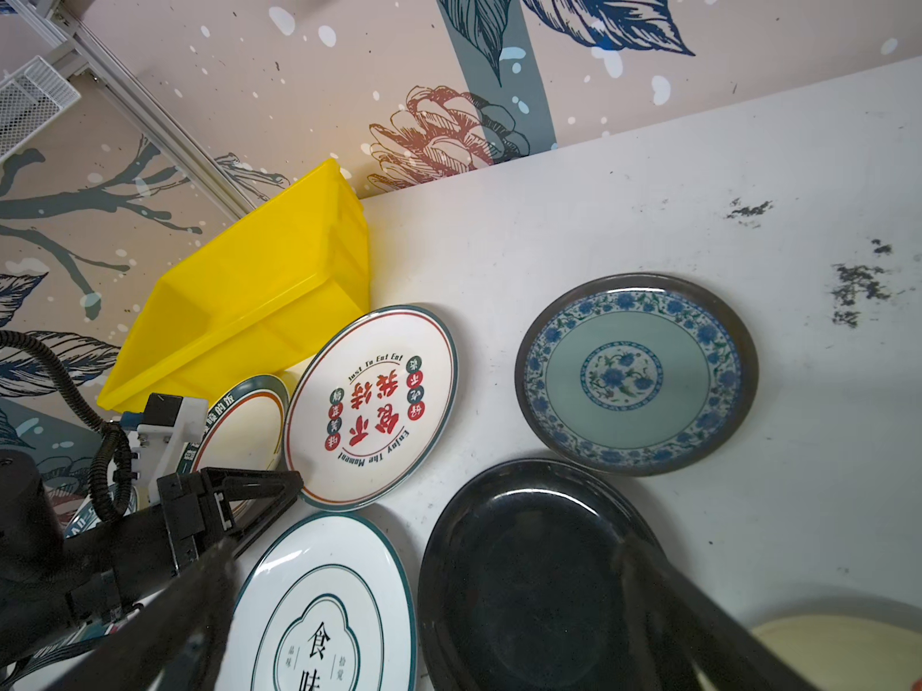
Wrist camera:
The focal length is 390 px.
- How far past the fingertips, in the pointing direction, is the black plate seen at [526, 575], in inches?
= 3.7
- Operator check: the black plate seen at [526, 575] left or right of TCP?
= right
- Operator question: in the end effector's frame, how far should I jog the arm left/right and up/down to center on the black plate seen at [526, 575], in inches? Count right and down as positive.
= (2.3, 5.6)
